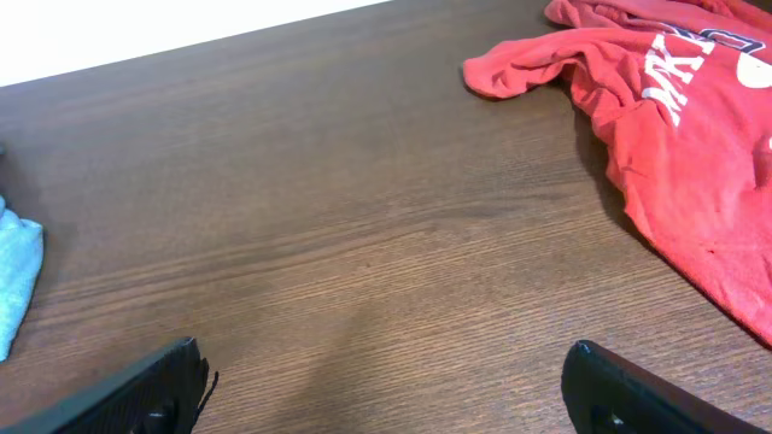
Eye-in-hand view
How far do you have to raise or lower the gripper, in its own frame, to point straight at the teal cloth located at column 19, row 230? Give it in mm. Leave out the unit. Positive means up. -65
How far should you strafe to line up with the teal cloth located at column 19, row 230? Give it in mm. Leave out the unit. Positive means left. +284
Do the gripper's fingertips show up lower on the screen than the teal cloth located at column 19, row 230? yes
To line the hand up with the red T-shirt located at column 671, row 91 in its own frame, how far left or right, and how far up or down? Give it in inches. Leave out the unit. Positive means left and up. (-8.7, +1.4)
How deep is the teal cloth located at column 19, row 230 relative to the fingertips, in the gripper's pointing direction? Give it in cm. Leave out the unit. 19.6
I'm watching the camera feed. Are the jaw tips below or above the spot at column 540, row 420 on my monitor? above
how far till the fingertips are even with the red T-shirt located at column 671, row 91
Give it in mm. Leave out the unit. 242
